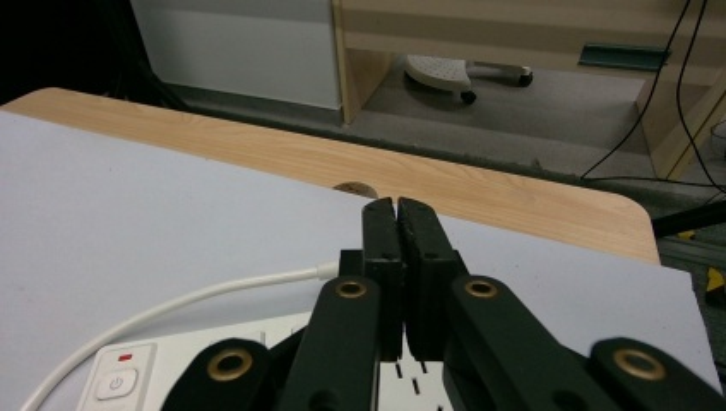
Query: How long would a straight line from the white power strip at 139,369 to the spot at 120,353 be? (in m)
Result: 0.017 m.
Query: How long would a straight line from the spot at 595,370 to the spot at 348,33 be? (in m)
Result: 1.444 m.
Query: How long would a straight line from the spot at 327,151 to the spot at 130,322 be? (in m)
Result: 0.248 m.
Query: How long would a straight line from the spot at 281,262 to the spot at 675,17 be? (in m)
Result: 1.284 m.
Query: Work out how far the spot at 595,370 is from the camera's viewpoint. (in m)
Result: 0.055 m.
